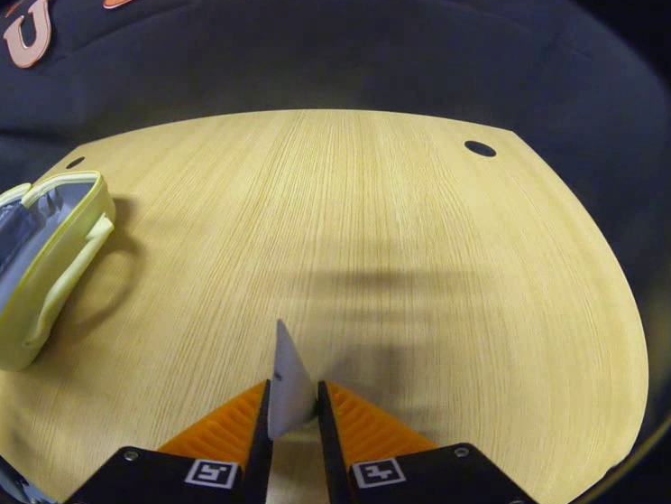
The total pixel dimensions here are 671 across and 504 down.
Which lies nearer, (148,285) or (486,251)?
(148,285)

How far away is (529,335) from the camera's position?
20.1cm

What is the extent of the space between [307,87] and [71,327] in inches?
22.09

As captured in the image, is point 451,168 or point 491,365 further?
point 451,168

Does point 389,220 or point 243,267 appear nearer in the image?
point 243,267

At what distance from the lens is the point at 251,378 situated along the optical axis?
17.6 centimetres

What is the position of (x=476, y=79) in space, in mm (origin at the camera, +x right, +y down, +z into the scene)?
(287, -370, 413)

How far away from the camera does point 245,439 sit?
0.085 m

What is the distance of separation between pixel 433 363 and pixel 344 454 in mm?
128

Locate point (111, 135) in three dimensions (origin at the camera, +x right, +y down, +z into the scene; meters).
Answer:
(-0.558, -0.357, 0.525)

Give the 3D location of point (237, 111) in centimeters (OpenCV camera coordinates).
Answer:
(-19.0, -33.6, 51.5)

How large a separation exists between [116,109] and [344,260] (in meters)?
0.668

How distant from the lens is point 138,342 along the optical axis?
0.610ft

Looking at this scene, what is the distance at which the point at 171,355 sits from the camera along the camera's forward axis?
183 mm

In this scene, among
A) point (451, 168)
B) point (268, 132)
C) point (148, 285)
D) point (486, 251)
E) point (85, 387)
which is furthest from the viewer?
point (268, 132)

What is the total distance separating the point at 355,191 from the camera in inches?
12.69

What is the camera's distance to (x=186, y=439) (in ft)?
0.253

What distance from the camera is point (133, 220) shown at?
29.2 centimetres

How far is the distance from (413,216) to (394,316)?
0.131 m

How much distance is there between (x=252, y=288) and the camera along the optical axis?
0.753 feet

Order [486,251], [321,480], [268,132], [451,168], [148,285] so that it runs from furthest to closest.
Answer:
[268,132], [451,168], [486,251], [148,285], [321,480]

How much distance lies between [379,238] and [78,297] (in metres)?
0.318

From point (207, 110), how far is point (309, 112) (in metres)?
0.219
